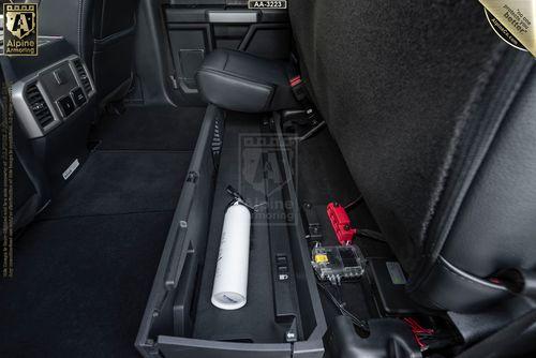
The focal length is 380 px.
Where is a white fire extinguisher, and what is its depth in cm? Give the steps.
Pixel: (233, 255)
Edge pixels: (227, 309), (239, 194)
Span in the image = √((239 − 227)² + (309 − 194)²) = 116 px
Real span ≈ 32.7 cm
Distance = focal length × real span / span in the image = 380 × 32.7 / 116 = 107.1 cm
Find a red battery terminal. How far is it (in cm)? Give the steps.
Pixel: (341, 223)
Edge pixels: (331, 203), (350, 242)
Span in the image = √((350 − 331)² + (242 − 203)²) = 43 px
Real span ≈ 13.1 cm
Distance = focal length × real span / span in the image = 380 × 13.1 / 43 = 115.8 cm
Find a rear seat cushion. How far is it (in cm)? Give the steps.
Pixel: (246, 81)
Edge pixels: (197, 72), (292, 91)
Span in the image = √((292 − 197)² + (91 − 72)²) = 97 px
Real span ≈ 40.8 cm
Distance = focal length × real span / span in the image = 380 × 40.8 / 97 = 159.8 cm
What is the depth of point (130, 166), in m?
1.792
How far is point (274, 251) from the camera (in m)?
1.214
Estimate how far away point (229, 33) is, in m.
1.994
